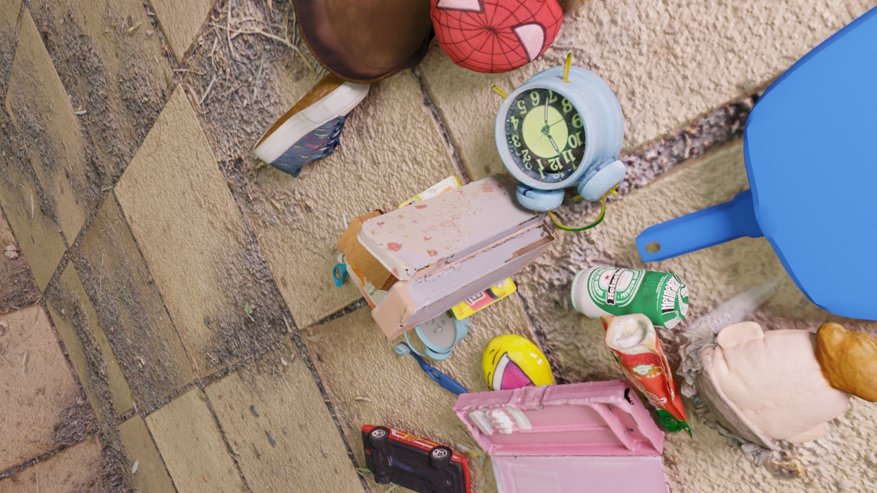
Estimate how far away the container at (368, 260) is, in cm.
81.0
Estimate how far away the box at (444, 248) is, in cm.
62.2
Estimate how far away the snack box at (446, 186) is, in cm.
72.7
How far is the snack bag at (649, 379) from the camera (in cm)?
59.2
